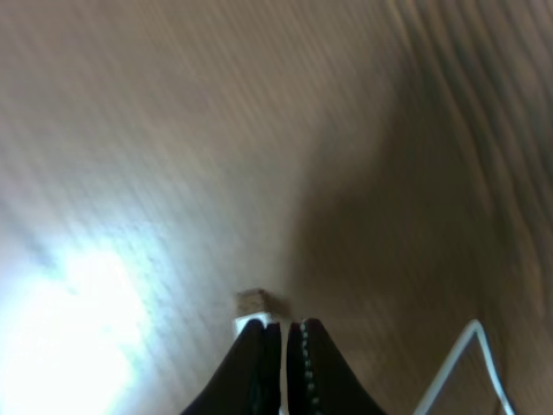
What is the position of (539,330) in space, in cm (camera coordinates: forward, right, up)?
(18.9, 13.7, -6.4)

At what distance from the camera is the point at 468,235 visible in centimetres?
18.3

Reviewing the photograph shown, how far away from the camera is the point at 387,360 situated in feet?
0.60

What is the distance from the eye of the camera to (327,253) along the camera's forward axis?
0.18 meters

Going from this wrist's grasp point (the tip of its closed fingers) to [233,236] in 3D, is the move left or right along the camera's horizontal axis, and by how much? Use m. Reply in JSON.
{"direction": "left", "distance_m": 0.021}

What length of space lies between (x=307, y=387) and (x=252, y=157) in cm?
11.9

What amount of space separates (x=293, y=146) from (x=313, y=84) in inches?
1.20

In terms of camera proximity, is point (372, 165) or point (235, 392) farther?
point (372, 165)

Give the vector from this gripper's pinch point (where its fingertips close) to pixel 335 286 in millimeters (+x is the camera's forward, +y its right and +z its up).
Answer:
(85, 27, -4)

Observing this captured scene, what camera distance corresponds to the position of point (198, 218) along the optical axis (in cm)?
17.3

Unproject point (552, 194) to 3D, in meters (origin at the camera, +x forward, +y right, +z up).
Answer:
(0.185, 0.140, 0.007)

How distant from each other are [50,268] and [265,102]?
12.3 cm

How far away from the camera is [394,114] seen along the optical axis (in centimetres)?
17.7

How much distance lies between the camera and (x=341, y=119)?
0.575 ft

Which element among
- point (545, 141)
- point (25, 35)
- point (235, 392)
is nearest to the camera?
point (235, 392)

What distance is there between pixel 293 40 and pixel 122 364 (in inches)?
6.68

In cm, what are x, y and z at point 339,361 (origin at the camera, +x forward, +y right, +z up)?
(7.1, 1.2, -2.9)

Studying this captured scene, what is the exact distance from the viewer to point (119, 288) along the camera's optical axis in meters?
0.17

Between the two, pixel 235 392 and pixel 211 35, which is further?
pixel 211 35

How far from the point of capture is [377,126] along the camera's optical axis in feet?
0.58

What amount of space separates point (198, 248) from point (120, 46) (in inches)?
3.79

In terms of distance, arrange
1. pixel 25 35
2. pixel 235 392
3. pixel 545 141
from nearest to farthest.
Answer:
pixel 235 392 < pixel 25 35 < pixel 545 141

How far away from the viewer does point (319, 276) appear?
179 millimetres

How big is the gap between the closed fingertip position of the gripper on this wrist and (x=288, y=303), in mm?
85

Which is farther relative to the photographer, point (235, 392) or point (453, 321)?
point (453, 321)

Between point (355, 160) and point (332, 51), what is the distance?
2.04 inches

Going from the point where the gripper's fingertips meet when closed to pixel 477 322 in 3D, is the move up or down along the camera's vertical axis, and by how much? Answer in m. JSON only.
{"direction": "down", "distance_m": 0.024}
